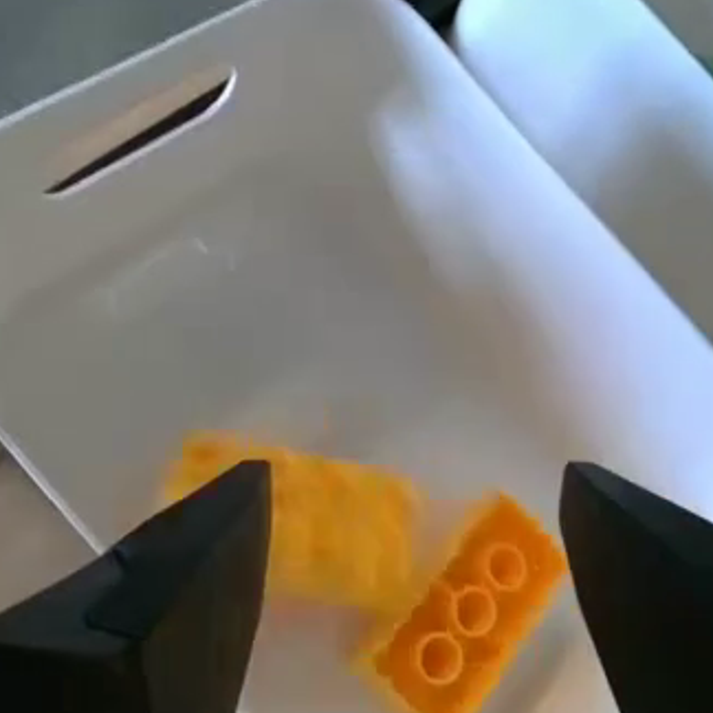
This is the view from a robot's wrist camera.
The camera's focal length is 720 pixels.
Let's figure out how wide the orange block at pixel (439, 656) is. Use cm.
2.9 cm.
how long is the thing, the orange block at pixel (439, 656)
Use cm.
6.2 cm.
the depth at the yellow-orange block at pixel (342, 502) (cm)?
18.9 cm.
